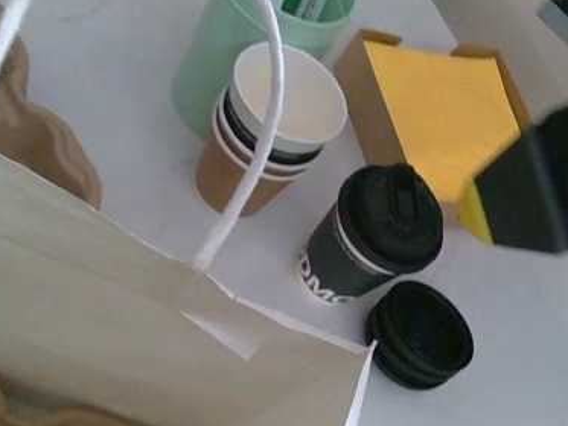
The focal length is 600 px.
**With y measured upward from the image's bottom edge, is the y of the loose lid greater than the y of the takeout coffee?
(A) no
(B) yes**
(A)

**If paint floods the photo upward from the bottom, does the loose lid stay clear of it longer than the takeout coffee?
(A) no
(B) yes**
(A)

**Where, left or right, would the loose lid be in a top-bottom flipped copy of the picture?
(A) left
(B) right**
(B)

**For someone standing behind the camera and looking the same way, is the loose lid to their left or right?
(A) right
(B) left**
(A)

